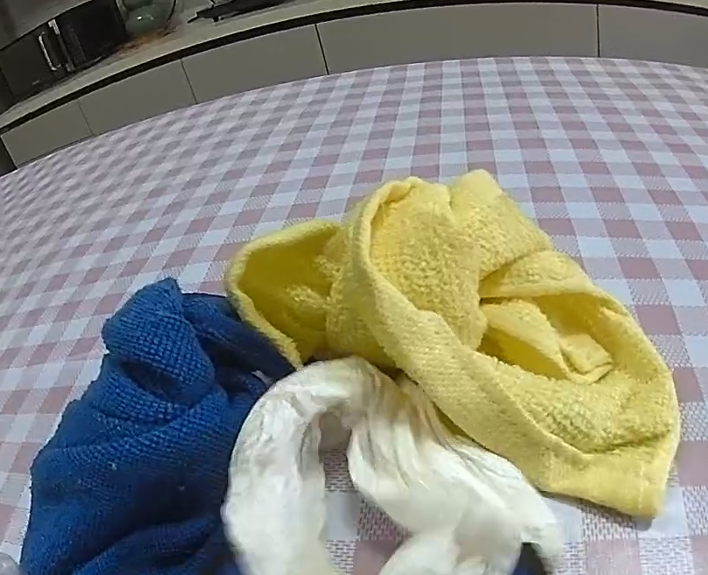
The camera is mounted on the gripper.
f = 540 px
Relative to the camera, the yellow towel at column 456, row 302 sits at a depth of 132 mm.
For pixel column 38, row 68 versus the white paper wad at column 280, row 513, closer to the camera is the white paper wad at column 280, row 513.
The vector from pixel column 566, row 46 to the yellow towel at column 456, row 302 has a length of 1497 mm.
The blue towel at column 140, row 443 appears at a camera distance of 116 mm.
